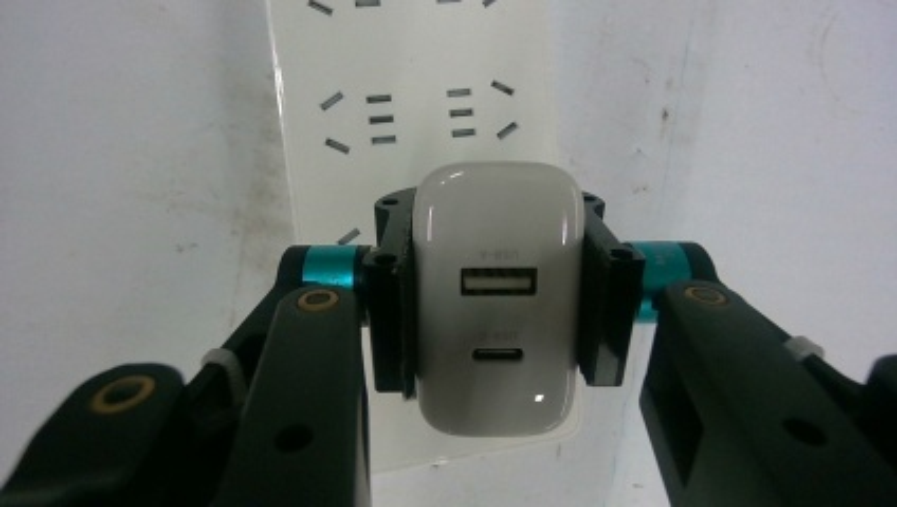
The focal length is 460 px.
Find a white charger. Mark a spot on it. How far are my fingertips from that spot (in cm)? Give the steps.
Where the fingertips would meet: pixel (484, 279), depth ≈ 11.2 cm
White charger: pixel (500, 214), depth ≈ 9.2 cm
Forward = object depth - fingertip depth = 9.2 - 11.2 = -2.0 cm
Right of the fingertips ≈ 0.2 cm
Down from the fingertips ≈ -1.4 cm
Straight-line distance = √(forward² + right² + down²) = √((-2.0)² + 0.2² + (-1.4)²) = 2.4 cm
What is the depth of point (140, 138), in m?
0.160
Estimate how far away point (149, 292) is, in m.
0.162
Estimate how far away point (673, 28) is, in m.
0.186
